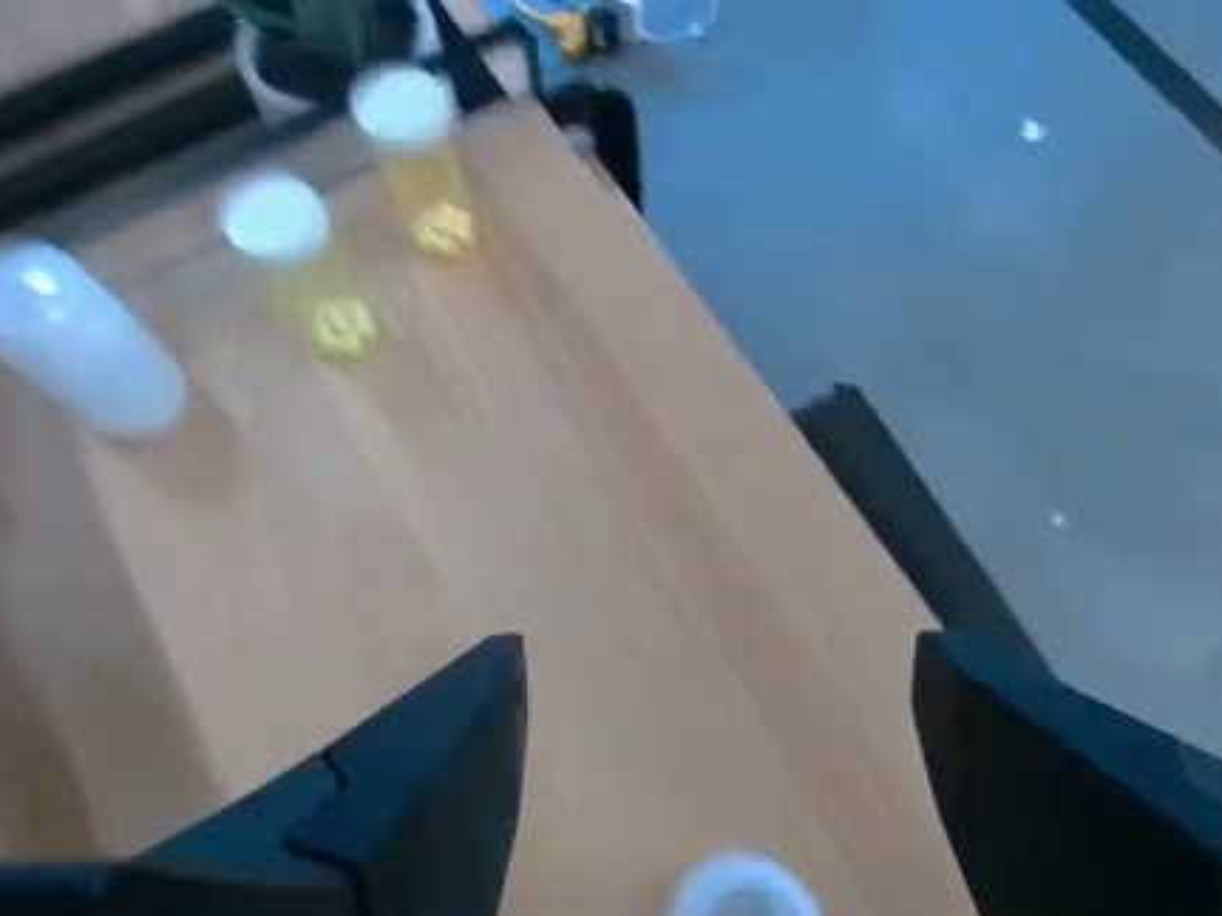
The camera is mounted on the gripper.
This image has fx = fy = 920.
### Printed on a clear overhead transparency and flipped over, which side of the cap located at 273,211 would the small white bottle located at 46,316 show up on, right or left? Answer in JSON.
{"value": "right"}

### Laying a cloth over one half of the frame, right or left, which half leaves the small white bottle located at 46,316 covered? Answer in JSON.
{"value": "left"}

